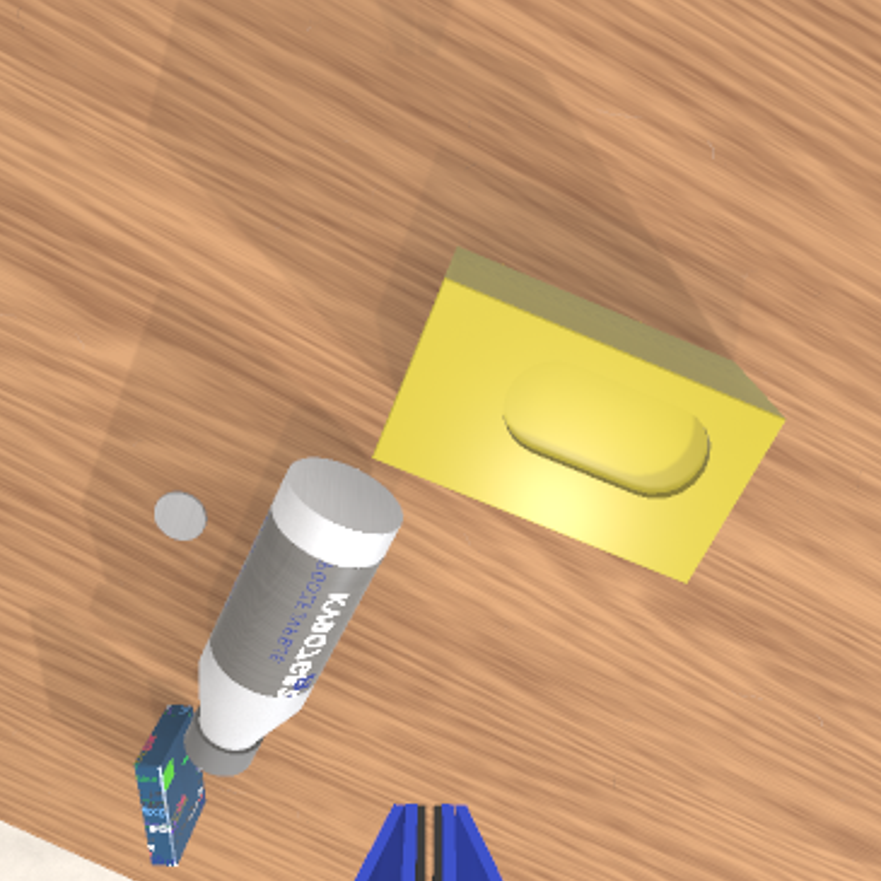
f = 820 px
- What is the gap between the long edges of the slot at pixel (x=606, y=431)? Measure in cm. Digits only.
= 3.0
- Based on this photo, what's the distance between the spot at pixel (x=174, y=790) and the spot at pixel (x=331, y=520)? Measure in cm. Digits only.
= 15.9
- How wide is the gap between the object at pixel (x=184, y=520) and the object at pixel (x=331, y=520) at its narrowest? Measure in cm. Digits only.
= 2.6
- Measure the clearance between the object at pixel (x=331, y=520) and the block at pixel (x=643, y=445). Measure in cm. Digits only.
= 3.4
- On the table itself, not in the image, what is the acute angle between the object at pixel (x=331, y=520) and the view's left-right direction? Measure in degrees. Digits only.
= 64
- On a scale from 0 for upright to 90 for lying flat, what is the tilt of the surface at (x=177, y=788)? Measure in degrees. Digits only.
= 1
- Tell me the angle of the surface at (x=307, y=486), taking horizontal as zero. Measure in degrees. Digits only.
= 89
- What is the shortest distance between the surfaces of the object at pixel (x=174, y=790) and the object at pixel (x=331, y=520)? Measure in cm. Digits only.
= 0.8
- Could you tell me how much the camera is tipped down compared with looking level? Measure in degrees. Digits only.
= 68
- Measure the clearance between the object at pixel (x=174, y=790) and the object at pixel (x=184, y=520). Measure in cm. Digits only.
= 8.4
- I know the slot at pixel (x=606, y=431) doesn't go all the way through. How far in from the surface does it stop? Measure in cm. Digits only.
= 0.4
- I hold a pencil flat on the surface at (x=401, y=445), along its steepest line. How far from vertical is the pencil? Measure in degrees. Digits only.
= 90
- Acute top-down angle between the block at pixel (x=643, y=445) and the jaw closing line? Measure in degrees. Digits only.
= 21
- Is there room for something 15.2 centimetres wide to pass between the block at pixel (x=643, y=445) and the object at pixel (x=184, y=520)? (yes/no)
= No.
